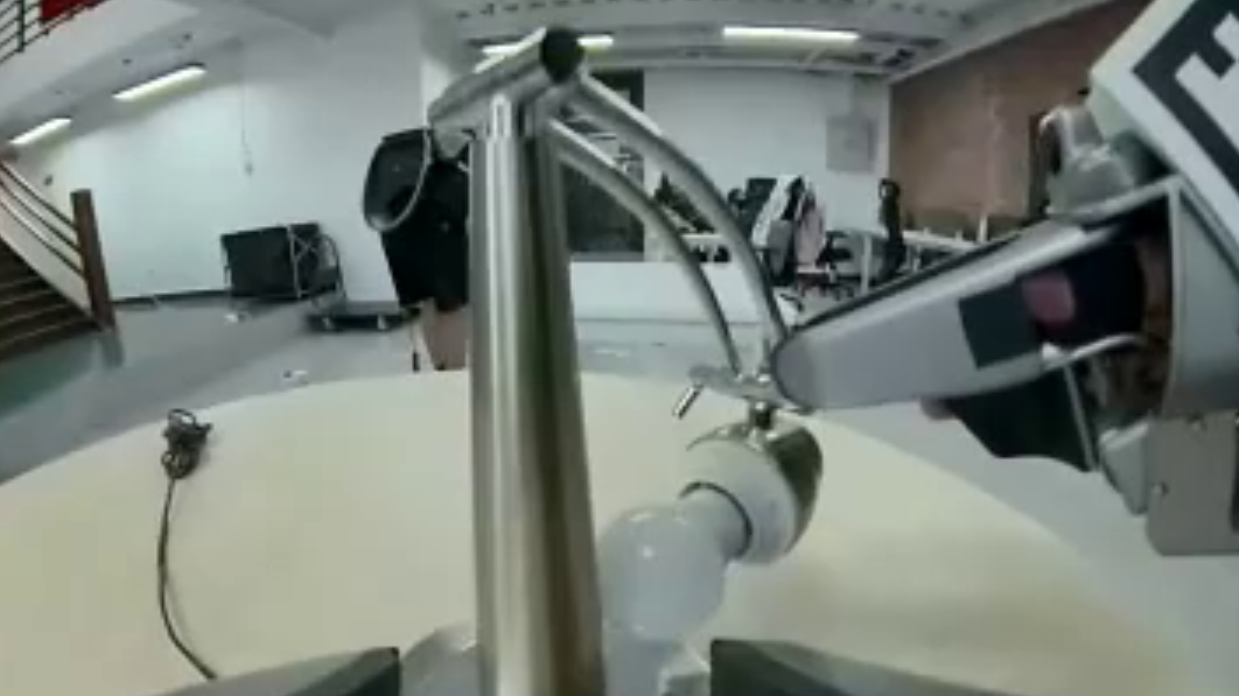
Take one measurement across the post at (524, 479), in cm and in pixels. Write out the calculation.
True span ≈ 2.9 cm
Edges: (479, 483), (587, 475)
Apparent span = √((587 − 479)² + (483 − 475)²) = 108 px
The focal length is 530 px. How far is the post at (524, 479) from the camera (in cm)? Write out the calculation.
Distance = focal length × true span / apparent span = 530 × 2.9 / 108 = 14.2 cm
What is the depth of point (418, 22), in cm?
390.8
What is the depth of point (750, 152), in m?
5.185
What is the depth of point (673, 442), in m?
0.490
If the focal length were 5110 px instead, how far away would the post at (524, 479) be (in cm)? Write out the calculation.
Distance = focal length × true span / apparent span = 5110 × 2.9 / 108 = 137.2 cm
